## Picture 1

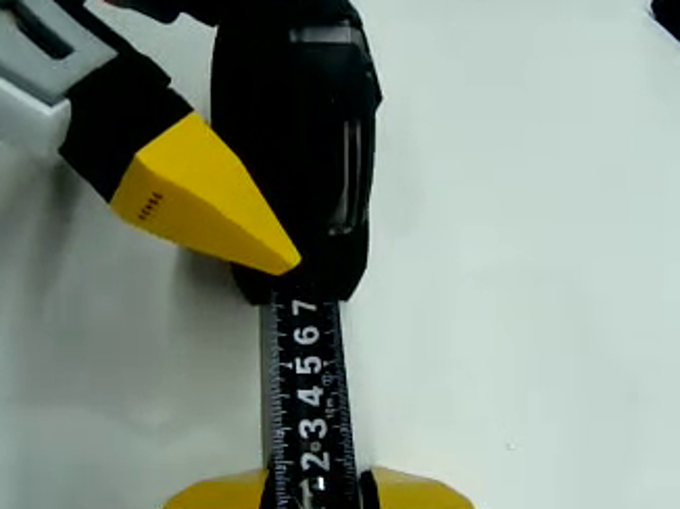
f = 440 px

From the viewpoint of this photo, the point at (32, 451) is twelve centimetres away.
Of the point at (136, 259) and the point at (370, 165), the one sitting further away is the point at (136, 259).
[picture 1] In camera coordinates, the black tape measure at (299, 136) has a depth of ten centimetres.
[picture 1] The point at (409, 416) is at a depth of fourteen centimetres.
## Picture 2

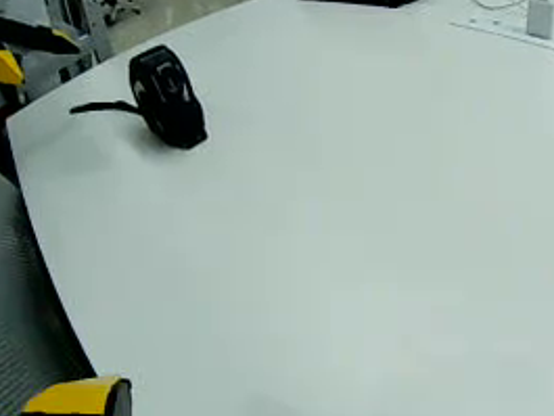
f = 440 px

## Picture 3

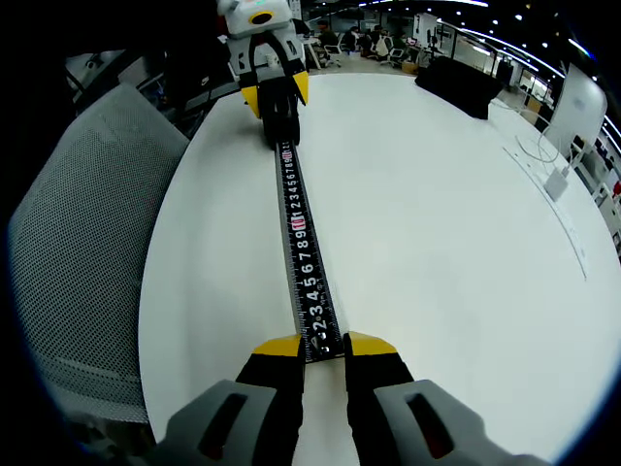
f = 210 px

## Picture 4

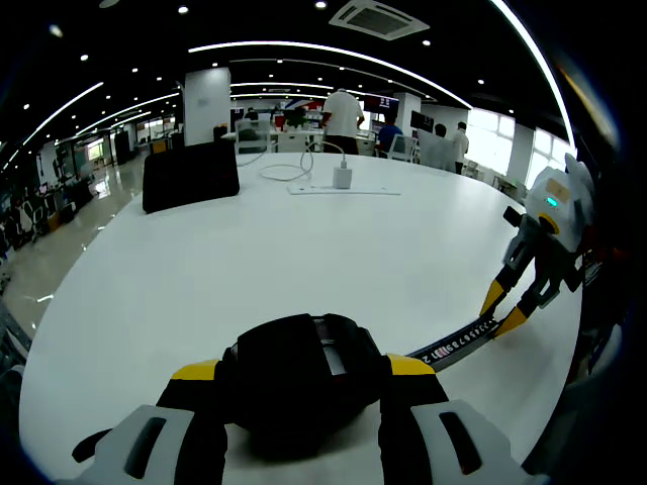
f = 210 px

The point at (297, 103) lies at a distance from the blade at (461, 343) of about six hundred seventy-eight centimetres.
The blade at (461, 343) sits sixteen centimetres from the camera.
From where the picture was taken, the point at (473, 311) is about twenty centimetres away.
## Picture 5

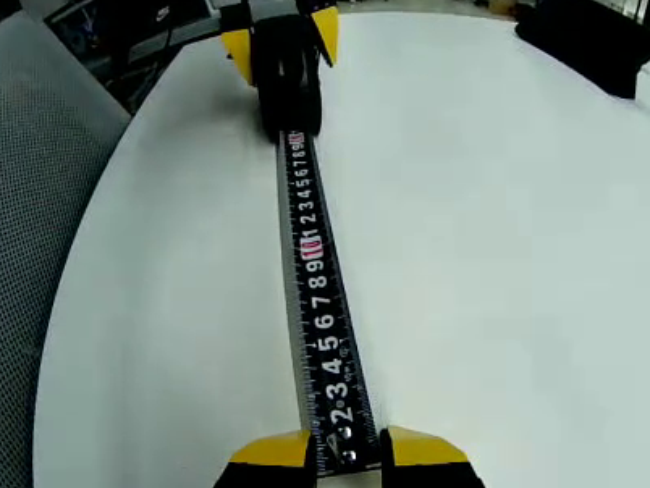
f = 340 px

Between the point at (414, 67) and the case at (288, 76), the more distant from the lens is the point at (414, 67).
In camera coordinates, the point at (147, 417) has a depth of thirteen centimetres.
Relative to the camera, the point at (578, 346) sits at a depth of thirteen centimetres.
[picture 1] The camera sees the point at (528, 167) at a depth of twenty centimetres.
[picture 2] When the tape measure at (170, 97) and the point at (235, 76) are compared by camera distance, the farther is the point at (235, 76).
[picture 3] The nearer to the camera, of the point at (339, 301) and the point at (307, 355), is the point at (307, 355).
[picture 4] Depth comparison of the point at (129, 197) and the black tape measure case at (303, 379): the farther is the point at (129, 197).
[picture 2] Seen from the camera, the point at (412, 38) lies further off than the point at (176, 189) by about sixteen centimetres.
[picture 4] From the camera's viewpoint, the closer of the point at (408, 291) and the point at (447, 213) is the point at (408, 291).
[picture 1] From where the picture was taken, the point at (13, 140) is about seven centimetres away.
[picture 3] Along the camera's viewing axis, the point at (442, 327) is twelve centimetres out.
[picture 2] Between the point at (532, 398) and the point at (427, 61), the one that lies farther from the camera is the point at (427, 61).
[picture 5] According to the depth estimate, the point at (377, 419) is twelve centimetres from the camera.
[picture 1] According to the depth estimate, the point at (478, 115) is twenty-one centimetres from the camera.
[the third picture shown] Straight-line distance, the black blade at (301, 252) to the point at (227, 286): seven centimetres.
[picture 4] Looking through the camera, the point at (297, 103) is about five hundred seventeen centimetres away.
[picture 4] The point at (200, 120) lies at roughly four hundred thirteen centimetres from the camera.
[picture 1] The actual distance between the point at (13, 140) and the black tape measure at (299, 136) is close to seven centimetres.
